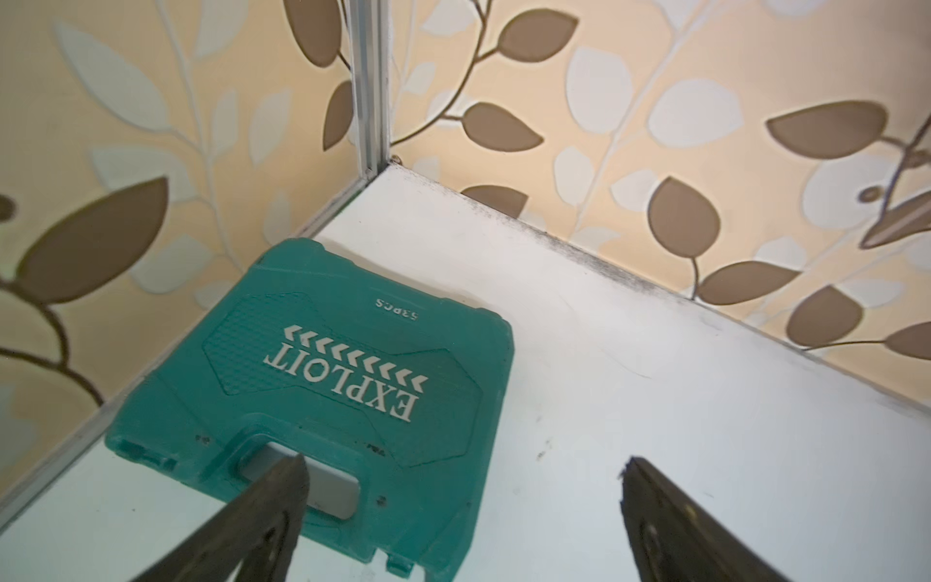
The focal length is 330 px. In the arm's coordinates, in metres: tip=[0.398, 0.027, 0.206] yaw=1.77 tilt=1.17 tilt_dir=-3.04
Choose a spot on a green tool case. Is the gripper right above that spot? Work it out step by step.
Green tool case: pixel (352, 362)
Where the gripper would land: (413, 527)
Gap right in the image ≈ -0.056 m
Gap up in the image ≈ 0.099 m
Image right, in the arm's axes = (cos(yaw), sin(yaw)) = (cos(1.77), sin(1.77)) = (-0.198, 0.980)
Image up, in the arm's axes = (-sin(yaw), cos(yaw)) = (-0.980, -0.198)
Move = gap right × image right + gap up × image up = -0.056 × (-0.198, 0.980) + 0.099 × (-0.980, -0.198) = (-0.086, -0.074) m
Target = tip + move = (0.398, 0.027) + (-0.086, -0.074) = (0.312, -0.047) m
Length of the move = √((-0.086)² + (-0.074)²) = 0.113 m
Lined up (within 0.02 m)? 0.113 ≥ 0.02, so no
